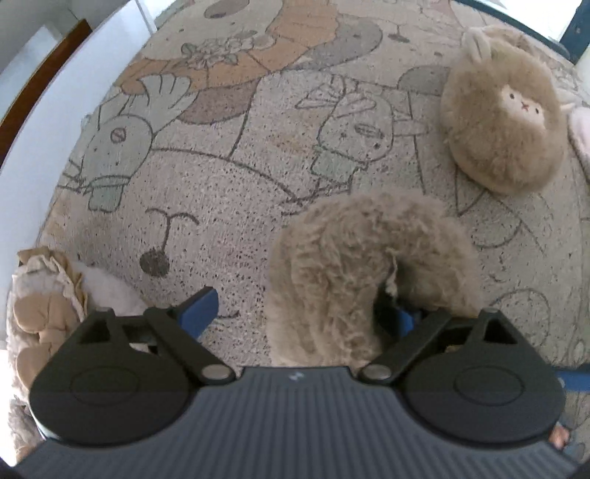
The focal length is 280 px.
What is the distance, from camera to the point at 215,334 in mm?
172

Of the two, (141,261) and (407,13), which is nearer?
(141,261)

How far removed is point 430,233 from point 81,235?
0.903 ft

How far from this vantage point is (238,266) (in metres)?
0.186

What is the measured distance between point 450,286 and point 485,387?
5.8 centimetres

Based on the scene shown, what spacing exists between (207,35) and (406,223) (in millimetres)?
349

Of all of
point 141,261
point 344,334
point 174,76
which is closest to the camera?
point 344,334

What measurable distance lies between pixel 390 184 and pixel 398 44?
204mm

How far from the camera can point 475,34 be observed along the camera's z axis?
0.421 feet

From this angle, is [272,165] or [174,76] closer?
[272,165]

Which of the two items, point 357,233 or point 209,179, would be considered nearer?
point 357,233

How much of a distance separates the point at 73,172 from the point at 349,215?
29.6 centimetres

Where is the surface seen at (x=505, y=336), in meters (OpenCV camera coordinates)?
(0.069, 0.036, 0.067)

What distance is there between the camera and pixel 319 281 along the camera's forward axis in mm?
109

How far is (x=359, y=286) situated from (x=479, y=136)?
139 mm

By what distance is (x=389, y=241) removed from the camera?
108mm

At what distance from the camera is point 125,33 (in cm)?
25.2

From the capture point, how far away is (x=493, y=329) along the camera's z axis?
0.074 m

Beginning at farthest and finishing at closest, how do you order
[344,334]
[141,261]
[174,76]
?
[174,76] → [141,261] → [344,334]

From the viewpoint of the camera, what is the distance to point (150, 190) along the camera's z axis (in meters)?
0.210

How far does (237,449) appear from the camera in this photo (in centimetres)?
3.7

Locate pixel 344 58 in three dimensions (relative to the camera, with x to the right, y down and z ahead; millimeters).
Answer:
(51, -181, 250)

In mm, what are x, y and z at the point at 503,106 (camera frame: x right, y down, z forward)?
(143, -84, 135)
